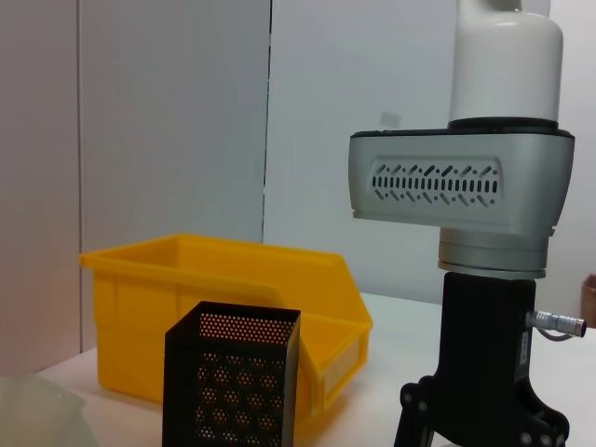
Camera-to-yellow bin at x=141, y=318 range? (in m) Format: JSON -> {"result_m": 0.461}
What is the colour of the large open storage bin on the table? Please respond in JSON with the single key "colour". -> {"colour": "yellow"}
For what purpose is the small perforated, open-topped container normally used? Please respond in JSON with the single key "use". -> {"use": "holding pens, pencils and similar stationery"}
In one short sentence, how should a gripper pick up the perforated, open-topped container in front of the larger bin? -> It should grasp one of the thin upper walls gently, with one finger inside and one outside, and keep the container upright.
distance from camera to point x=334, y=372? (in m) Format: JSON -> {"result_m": 0.441}
